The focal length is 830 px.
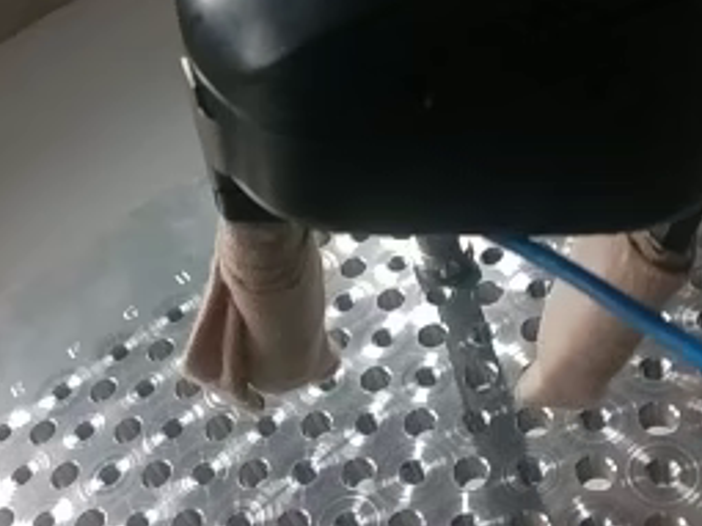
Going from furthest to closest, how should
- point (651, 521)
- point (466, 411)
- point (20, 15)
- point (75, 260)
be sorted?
1. point (20, 15)
2. point (75, 260)
3. point (466, 411)
4. point (651, 521)

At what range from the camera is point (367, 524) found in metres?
0.19

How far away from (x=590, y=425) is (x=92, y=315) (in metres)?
0.16

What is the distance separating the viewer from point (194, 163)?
1.57 m

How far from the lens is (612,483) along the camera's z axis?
18.0cm

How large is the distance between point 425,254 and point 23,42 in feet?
7.25

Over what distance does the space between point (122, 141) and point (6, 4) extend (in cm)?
78.8

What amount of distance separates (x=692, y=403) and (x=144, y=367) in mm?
153

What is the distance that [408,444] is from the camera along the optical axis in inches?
8.01

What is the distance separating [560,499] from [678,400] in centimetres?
3.7

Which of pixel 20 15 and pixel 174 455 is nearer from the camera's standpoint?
pixel 174 455

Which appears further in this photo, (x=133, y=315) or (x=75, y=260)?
(x=75, y=260)

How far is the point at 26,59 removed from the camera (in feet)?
6.99

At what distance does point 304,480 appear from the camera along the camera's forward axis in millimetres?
206

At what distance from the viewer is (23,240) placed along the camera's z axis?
1.57 meters

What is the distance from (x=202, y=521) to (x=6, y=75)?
2111 millimetres

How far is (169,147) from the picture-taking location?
5.385 ft

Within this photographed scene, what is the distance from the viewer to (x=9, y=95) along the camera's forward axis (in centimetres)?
201.8

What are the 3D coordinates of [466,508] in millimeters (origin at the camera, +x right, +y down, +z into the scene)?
(26, 56, 186)

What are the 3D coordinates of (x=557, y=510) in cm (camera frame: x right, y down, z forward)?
(4.5, 5.4, 17.9)

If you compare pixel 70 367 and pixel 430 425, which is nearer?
pixel 430 425

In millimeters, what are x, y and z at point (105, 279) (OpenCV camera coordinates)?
(-82, 6, 286)

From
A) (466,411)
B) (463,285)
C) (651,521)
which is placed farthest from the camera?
(463,285)
